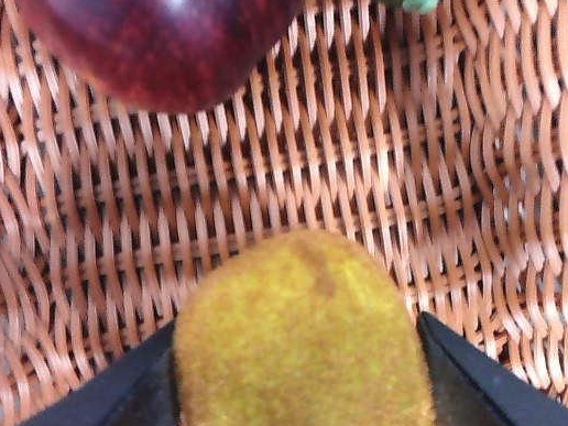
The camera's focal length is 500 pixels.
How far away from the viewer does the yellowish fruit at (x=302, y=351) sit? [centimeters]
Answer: 9.8 centimeters
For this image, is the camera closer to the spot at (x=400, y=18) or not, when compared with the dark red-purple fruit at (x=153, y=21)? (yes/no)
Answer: no
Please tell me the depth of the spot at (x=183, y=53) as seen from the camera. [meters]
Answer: 0.101 meters
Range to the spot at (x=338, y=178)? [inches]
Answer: 5.9 inches
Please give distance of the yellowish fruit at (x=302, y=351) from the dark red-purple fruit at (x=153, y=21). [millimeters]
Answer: 69 millimeters
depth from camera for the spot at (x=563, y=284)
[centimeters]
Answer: 12.6 centimeters
